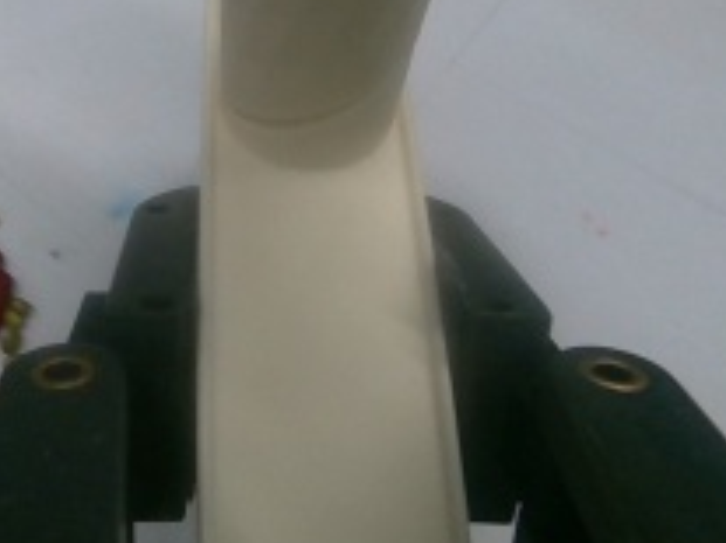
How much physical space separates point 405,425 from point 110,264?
127mm

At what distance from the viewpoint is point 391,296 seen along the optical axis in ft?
0.291

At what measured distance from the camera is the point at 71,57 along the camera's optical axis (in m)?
0.217

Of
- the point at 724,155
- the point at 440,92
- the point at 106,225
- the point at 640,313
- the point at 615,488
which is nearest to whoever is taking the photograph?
the point at 615,488

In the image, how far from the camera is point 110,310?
0.078 meters

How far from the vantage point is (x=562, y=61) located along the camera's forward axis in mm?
278

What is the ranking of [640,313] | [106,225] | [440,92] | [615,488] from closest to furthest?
[615,488], [106,225], [640,313], [440,92]

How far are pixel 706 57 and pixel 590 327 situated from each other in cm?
13.9

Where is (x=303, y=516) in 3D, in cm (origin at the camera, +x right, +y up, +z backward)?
(-0.6, -2.4, -7.7)

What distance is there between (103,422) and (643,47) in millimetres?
278

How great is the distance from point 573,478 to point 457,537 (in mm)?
15

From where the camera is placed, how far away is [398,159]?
9.7cm

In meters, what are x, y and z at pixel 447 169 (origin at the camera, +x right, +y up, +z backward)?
(0.024, 0.031, -0.236)

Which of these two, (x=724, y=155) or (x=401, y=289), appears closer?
(x=401, y=289)

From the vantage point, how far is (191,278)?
0.282 feet

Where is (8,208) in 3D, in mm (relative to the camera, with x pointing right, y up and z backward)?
(-92, 16, -186)

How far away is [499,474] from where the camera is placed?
8.5cm

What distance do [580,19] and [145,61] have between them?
0.163 metres

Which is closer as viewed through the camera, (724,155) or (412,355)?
(412,355)

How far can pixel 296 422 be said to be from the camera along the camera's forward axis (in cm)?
8.1

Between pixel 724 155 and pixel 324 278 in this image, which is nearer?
pixel 324 278

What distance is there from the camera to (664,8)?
0.310 meters

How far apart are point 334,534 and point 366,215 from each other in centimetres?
3.7
